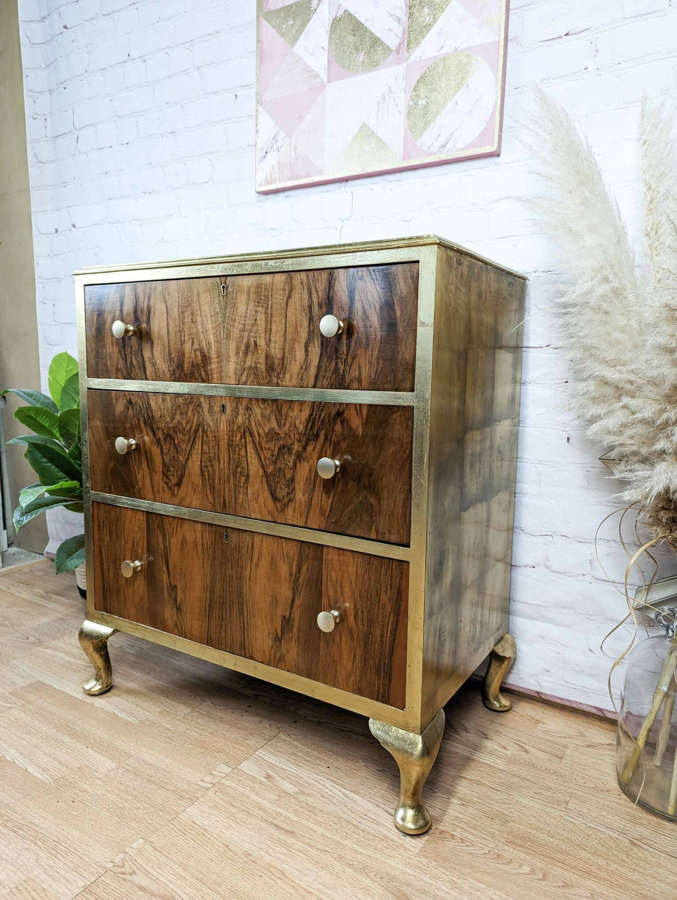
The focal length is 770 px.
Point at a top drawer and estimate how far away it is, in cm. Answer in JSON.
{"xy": [260, 328], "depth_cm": 118.4}
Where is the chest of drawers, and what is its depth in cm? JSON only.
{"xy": [309, 475], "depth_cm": 116.1}
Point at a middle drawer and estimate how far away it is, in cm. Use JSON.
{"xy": [257, 457], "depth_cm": 121.1}
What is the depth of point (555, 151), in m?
1.152
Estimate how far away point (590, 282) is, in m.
1.133
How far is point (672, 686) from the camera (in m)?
1.179
